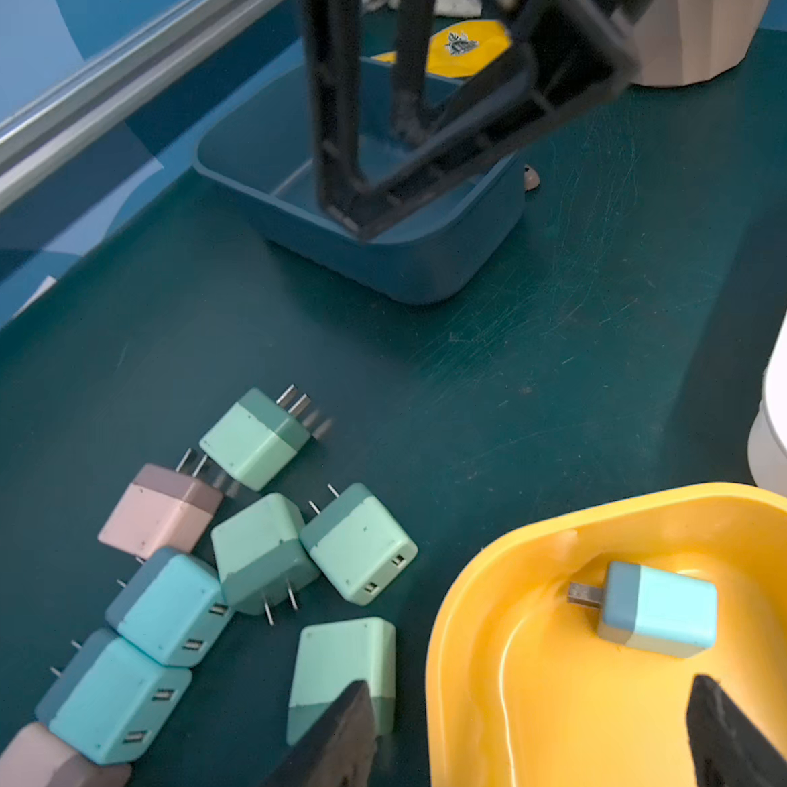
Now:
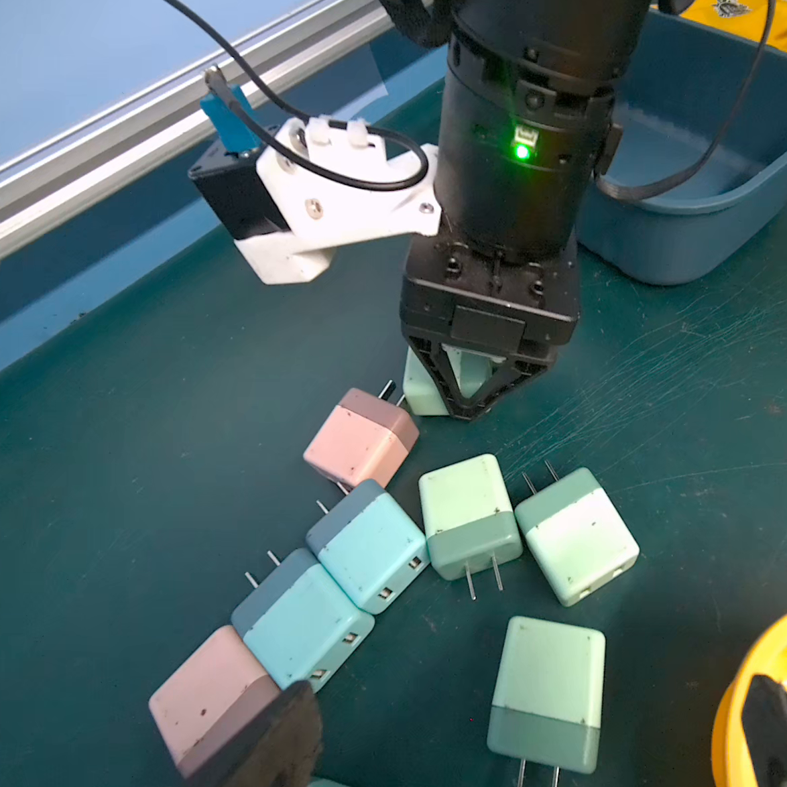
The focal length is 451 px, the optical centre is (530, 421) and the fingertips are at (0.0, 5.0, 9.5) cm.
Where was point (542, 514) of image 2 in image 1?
[320, 533]
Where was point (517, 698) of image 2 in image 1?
[306, 695]
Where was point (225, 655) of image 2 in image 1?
[31, 749]
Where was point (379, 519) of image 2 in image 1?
[174, 579]
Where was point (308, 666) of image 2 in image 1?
[117, 733]
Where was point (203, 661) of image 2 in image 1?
[9, 761]
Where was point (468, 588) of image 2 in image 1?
[268, 616]
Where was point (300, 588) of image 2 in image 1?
[102, 664]
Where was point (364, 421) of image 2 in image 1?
[156, 495]
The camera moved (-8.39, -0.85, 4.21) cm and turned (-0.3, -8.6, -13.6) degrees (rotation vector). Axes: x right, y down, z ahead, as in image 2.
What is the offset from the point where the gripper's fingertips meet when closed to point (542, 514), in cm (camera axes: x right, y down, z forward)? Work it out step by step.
In image 1: (320, 533)
Lens distortion: small
With the camera's turn undone = (320, 533) rotated by (0.3, 8.6, 13.6) degrees = (379, 482)
Disparity in x = 379 - 542 = -163 px
Pixels from centre = 379 - 530 = -151 px
Depth = (focal length * move right - pixels from centre * move ahead) / disparity = (451 * (-8.39) - (-151) * 4.21) / (-163) = (-3783.89 - (-635.71)) / (-163) = -3148.18 / (-163) = 19.3 cm
Right of the camera: about 0.5 cm
Down from the camera: about 3.7 cm
From the fingertips = (right, down, depth) - fingertips = (0.5, 3.7, 19.3) - (0.0, 5.0, 9.5) = (0.5, -1.3, 9.8) cm
Between the fingers? no
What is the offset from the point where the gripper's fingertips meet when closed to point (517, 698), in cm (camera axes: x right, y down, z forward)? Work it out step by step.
In image 1: (306, 695)
Lens distortion: small
With the camera's turn undone = (306, 695) rotated by (0.3, 8.6, 13.6) degrees = (333, 625)
Disparity in x = 333 - 517 = -184 px
Pixels from centre = 333 - 530 = -197 px
Depth = (focal length * move right - pixels from centre * move ahead) / disparity = (451 * (-8.39) - (-197) * 4.21) / (-184) = (-3783.89 - (-829.37)) / (-184) = -2954.52 / (-184) = 16.1 cm
Right of the camera: about -0.5 cm
Down from the camera: about 9.3 cm
From the fingertips = (right, down, depth) - fingertips = (-0.5, 9.3, 16.1) - (0.0, 5.0, 9.5) = (-0.5, 4.3, 6.6) cm
Between the fingers? no
